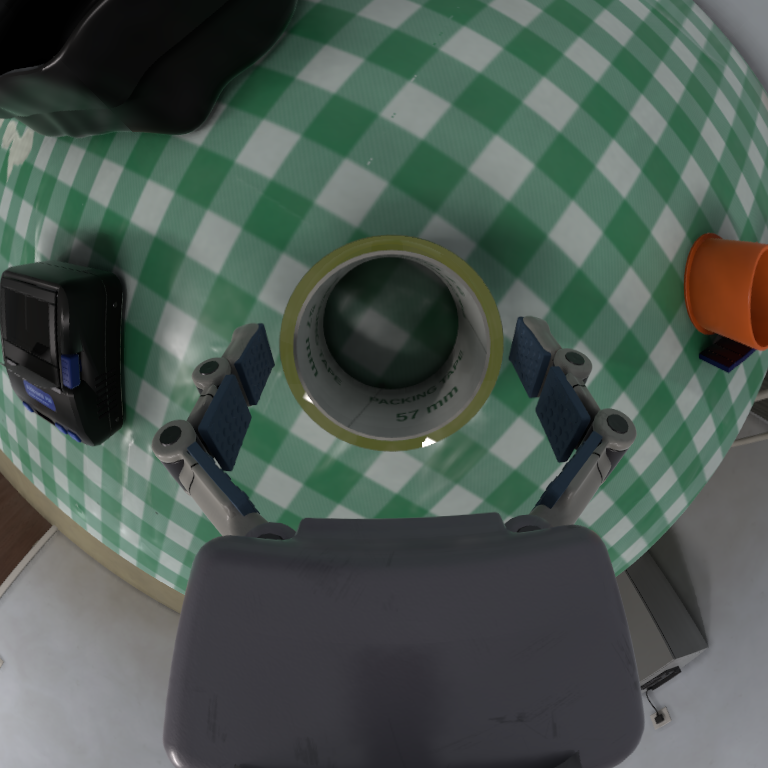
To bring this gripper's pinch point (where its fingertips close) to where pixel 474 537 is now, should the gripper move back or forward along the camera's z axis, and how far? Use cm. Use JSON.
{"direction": "back", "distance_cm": 8.7}

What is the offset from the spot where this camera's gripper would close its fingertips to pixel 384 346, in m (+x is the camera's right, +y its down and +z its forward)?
(-0.003, -0.002, 0.047)

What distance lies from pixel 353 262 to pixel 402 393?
8.8 cm

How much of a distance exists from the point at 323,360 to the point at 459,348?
0.237 ft

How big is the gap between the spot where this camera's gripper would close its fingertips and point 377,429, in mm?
42

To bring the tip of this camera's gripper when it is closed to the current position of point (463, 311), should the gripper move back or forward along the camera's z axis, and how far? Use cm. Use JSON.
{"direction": "forward", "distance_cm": 2.1}

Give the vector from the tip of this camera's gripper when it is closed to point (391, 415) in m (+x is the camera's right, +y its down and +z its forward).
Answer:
(0.001, 0.035, 0.024)

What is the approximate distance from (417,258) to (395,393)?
8.5 cm

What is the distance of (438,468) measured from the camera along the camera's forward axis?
215mm

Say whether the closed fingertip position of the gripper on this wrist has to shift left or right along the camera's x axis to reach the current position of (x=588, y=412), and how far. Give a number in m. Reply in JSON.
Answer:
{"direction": "right", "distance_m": 0.062}

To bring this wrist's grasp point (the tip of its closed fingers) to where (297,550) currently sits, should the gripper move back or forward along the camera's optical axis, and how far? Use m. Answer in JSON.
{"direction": "back", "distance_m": 0.091}

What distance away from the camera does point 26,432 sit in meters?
0.221

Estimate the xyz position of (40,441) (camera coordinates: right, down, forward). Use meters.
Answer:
(-0.385, 0.064, 0.224)

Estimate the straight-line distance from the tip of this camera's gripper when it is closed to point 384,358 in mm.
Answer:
50

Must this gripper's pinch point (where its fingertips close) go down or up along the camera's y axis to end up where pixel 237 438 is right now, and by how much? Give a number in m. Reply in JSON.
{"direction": "down", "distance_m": 0.038}

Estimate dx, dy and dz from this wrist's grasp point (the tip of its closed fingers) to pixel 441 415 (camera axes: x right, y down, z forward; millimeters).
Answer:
(22, 34, 7)

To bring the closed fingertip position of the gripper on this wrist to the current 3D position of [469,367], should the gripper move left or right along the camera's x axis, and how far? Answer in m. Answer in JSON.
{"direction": "right", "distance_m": 0.036}

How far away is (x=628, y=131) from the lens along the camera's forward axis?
0.129 m

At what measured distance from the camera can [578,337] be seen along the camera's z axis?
18.1 cm

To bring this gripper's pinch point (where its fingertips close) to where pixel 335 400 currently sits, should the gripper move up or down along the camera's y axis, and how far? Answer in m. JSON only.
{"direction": "down", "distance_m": 0.027}
